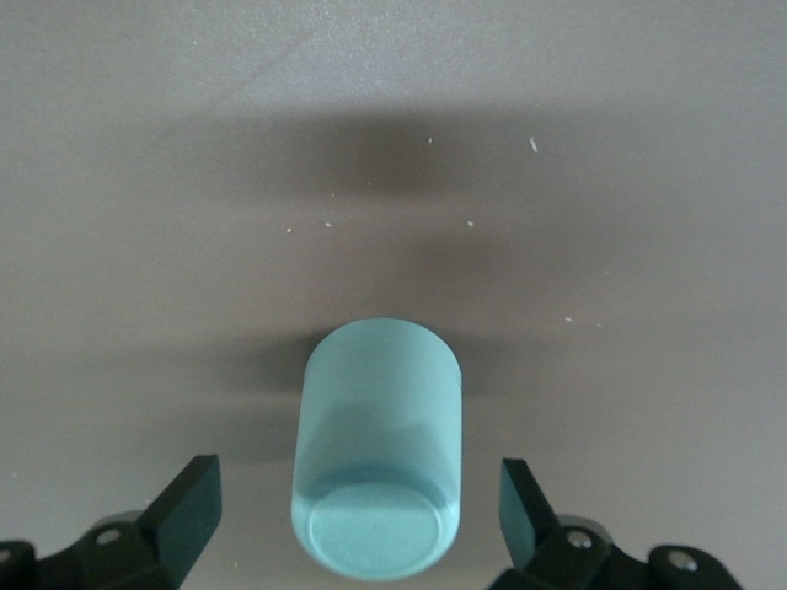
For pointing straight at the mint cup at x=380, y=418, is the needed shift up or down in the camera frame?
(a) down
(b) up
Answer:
(b)
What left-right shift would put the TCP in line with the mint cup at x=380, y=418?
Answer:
Right: 0.5 cm.
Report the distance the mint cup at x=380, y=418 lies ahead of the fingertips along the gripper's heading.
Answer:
0.5 cm.
